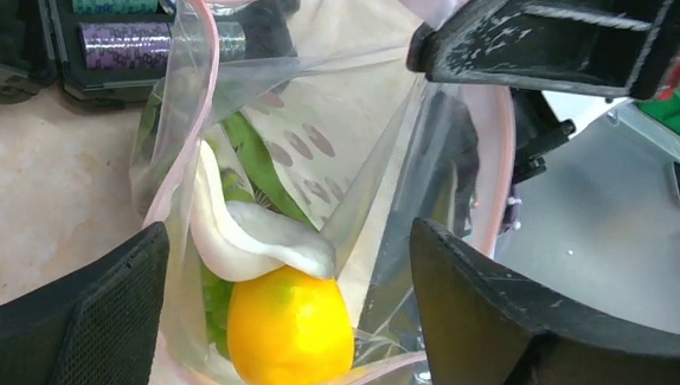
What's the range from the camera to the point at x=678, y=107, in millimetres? Roughly 810 millimetres from the viewpoint.
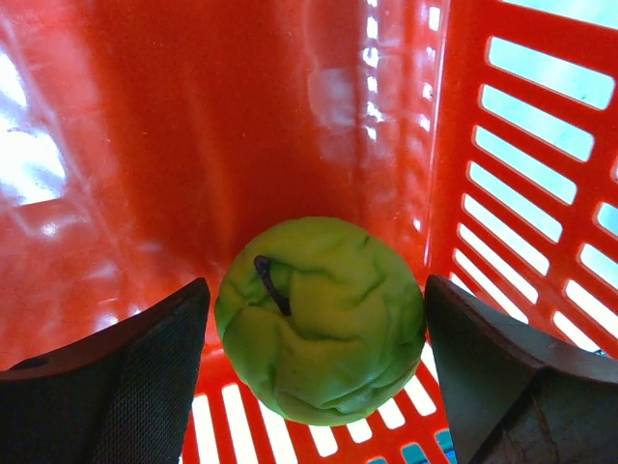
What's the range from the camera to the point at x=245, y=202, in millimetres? Roughly 149 millimetres from the viewpoint.
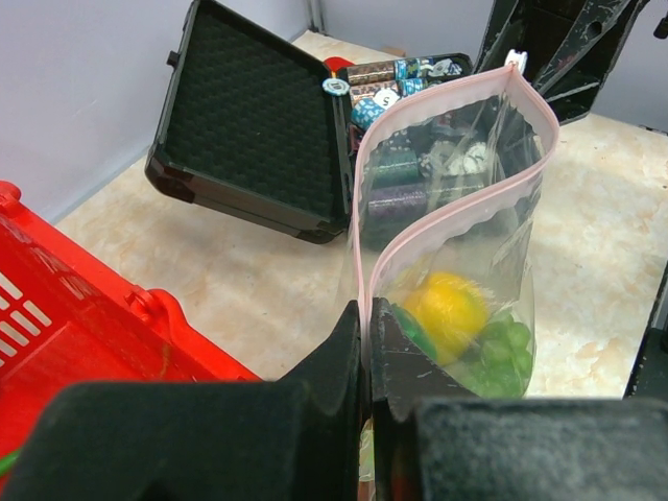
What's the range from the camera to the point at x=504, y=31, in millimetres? Roughly 268 millimetres from the viewpoint.
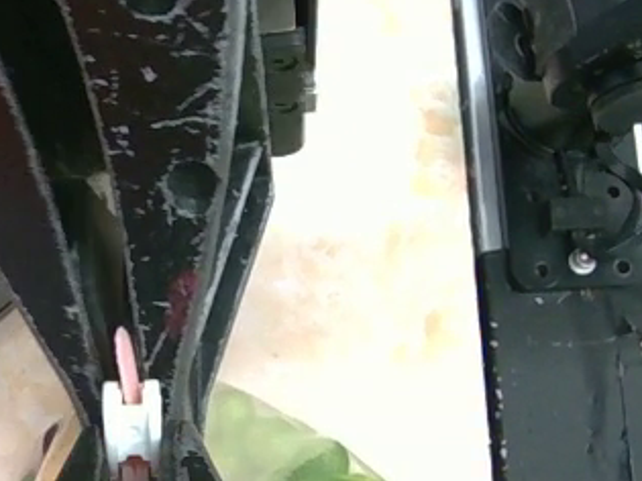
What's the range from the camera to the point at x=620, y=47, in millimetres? Roughly 380 millimetres from the viewpoint.
